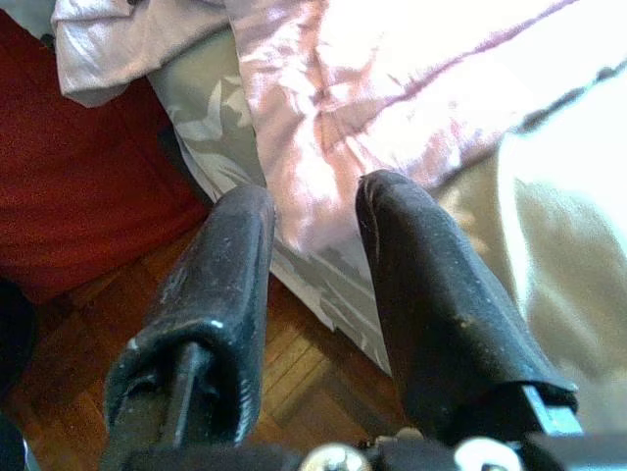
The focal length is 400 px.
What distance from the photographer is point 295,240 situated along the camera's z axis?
20.0 centimetres

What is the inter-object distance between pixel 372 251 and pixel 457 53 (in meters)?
0.14

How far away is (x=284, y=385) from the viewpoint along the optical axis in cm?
55.1

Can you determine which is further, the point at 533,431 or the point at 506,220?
the point at 506,220

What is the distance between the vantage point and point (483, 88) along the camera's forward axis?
0.583ft

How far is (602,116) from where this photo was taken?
0.569 feet

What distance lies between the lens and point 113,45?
28.3 cm

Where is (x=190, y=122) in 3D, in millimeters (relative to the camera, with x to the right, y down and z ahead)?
(-95, -87, 310)

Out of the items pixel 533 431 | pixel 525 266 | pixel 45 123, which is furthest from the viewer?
pixel 45 123

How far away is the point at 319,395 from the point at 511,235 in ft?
1.43

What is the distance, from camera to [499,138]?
17.8cm

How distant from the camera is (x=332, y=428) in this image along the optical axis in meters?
0.52

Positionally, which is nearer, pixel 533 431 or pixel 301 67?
pixel 533 431

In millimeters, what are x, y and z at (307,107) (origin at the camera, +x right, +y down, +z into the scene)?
(-2, -65, 204)

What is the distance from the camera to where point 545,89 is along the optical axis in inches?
6.96

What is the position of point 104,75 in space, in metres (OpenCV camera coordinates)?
(-0.154, -0.116, 0.290)

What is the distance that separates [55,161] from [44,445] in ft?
1.36

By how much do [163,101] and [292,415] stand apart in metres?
0.43

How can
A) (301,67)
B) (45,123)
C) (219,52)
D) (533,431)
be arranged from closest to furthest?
(533,431), (301,67), (219,52), (45,123)

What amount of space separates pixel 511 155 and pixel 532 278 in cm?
5.6

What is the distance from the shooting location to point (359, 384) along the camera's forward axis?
0.54 m

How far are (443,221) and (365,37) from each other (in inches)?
6.17
